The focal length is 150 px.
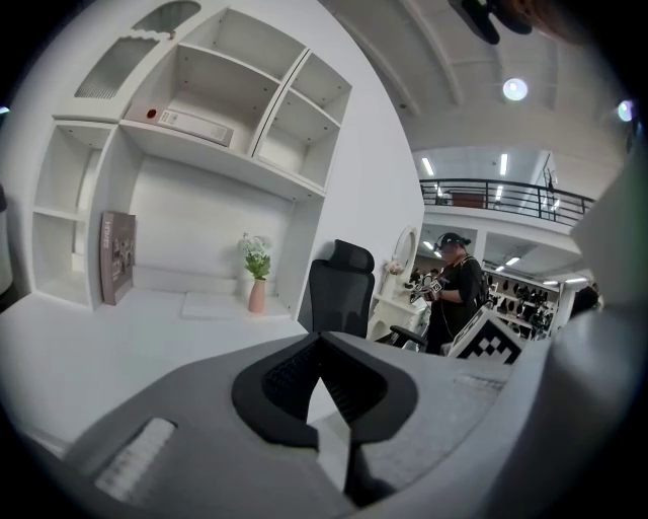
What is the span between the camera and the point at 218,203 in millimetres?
540

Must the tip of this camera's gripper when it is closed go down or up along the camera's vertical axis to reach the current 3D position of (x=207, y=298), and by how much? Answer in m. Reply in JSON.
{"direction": "down", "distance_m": 0.114}

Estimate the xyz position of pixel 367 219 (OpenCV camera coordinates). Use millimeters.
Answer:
(348, -296, 1158)

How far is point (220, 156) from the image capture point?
0.36 m

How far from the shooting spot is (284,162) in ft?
2.19

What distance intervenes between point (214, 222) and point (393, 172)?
1.53 m

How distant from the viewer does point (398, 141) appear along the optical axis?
131.0 cm

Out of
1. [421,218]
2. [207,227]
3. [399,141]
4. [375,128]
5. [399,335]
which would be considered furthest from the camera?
[421,218]

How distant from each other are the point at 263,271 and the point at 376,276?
3.852 feet

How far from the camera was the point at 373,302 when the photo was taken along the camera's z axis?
1.50 m

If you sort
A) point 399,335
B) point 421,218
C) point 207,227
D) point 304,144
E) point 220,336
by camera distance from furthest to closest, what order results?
point 421,218, point 399,335, point 304,144, point 207,227, point 220,336

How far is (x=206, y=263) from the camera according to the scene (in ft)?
1.82

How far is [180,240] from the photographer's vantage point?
18.72 inches

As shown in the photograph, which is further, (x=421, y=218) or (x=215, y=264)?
(x=421, y=218)

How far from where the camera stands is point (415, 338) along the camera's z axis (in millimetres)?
758

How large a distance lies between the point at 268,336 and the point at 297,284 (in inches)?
9.31

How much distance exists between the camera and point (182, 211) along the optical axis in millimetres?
459

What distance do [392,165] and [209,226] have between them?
1562 mm

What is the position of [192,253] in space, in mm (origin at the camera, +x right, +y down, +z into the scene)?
(-531, -12, 515)

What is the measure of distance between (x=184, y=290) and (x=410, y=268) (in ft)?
7.79

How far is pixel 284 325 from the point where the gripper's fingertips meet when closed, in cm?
50.1

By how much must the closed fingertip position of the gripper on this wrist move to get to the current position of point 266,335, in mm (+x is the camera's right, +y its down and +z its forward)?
(-190, 201, 339)

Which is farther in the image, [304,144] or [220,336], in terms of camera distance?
[304,144]

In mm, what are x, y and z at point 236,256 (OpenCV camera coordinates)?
(-388, 0, 634)

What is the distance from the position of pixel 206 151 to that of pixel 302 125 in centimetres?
44.4

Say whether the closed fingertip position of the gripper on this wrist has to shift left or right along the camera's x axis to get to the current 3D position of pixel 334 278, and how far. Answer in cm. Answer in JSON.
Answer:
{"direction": "right", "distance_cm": 6.3}

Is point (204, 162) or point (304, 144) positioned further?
point (304, 144)
